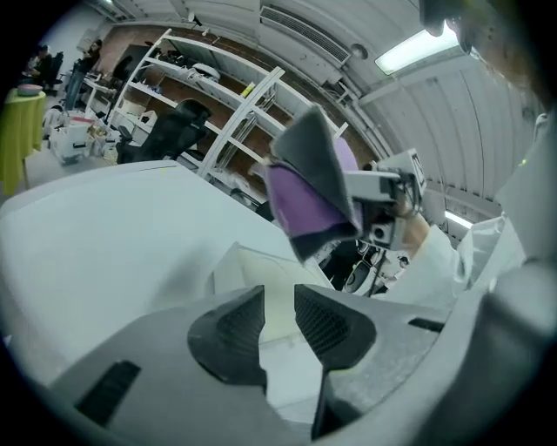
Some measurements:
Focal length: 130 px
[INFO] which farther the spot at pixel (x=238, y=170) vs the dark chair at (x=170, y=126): The spot at pixel (x=238, y=170)
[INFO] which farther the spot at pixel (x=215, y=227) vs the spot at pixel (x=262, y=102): The spot at pixel (x=262, y=102)
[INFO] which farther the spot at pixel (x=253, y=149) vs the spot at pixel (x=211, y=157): The spot at pixel (x=253, y=149)
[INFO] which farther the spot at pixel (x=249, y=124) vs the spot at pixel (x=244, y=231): The spot at pixel (x=249, y=124)
